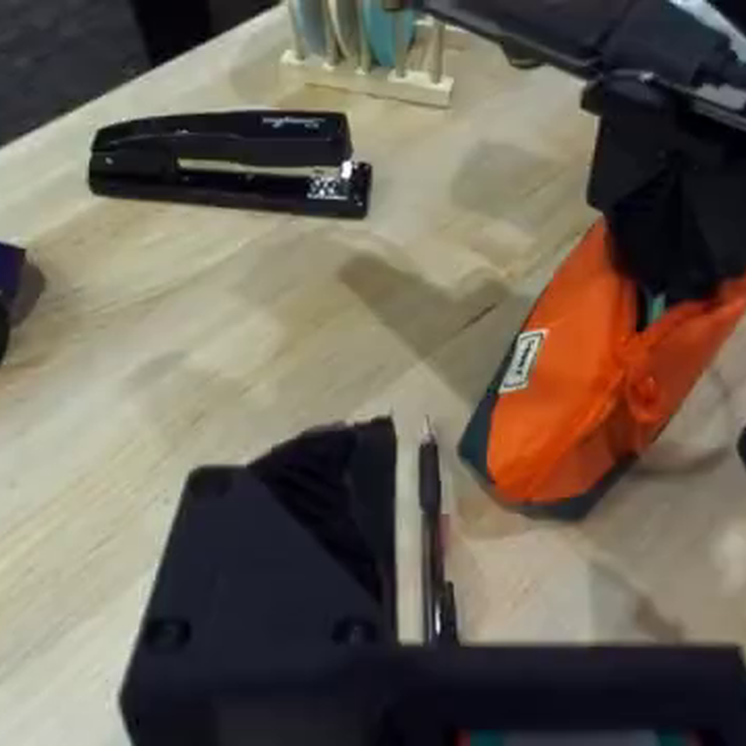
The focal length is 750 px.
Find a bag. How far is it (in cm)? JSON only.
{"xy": [601, 386], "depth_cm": 33.6}
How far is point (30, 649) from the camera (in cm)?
36.4
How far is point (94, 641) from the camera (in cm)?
36.6
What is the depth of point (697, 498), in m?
0.41
